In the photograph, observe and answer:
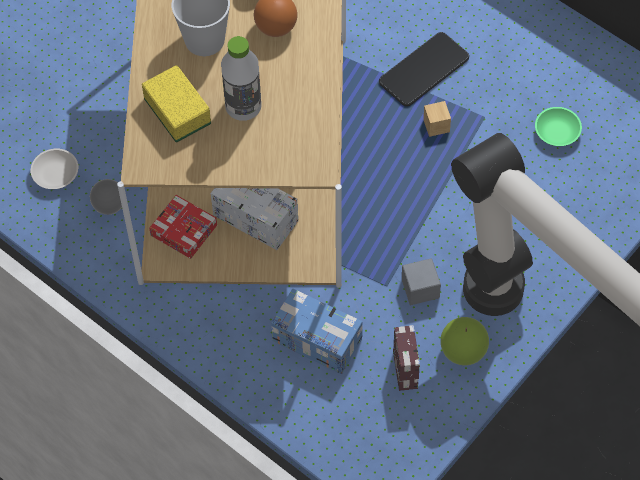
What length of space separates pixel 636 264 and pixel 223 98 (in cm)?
125.0

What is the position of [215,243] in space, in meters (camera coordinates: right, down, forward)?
(-0.170, 0.006, 2.909)

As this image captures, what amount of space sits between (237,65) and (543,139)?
0.653 m

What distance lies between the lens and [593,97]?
3050 mm

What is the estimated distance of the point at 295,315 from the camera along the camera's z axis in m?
2.779

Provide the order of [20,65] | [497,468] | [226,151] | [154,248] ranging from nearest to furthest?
[226,151], [154,248], [20,65], [497,468]

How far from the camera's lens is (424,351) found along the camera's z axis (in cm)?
281.7

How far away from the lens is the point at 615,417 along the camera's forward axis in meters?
3.692

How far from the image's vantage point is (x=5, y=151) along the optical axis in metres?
3.010

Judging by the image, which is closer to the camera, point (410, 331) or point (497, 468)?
point (410, 331)

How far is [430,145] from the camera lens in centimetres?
300.4

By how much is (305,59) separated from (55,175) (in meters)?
0.519

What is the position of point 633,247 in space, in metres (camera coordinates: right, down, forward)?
(0.509, 0.012, 2.906)

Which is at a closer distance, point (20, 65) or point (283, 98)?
point (283, 98)

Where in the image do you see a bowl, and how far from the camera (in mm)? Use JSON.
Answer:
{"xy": [558, 126], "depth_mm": 3017}

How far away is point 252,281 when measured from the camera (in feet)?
9.429

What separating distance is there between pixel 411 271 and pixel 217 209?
0.335 metres

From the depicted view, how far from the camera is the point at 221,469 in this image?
96.48 inches
